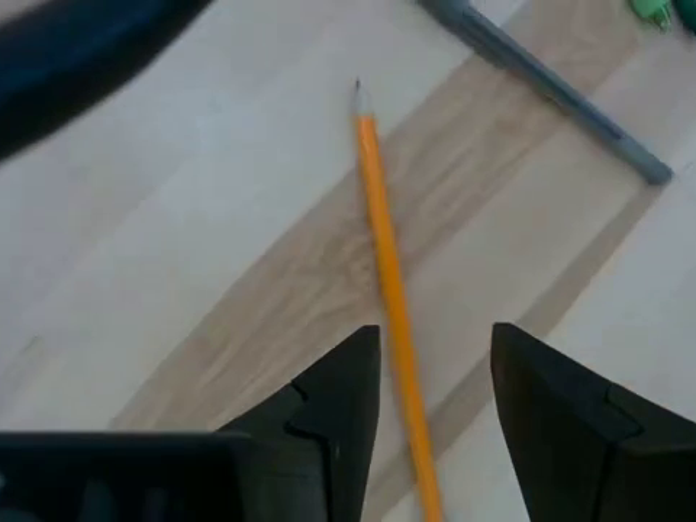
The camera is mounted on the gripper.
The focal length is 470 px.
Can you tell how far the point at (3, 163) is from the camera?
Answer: around 17.0 centimetres
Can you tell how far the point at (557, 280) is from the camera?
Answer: around 18.9 centimetres
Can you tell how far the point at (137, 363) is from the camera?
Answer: around 17.6 centimetres
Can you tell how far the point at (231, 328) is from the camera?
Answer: around 17.8 centimetres
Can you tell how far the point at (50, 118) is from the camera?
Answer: around 17.1 centimetres
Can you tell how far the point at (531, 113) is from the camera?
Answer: around 18.6 centimetres
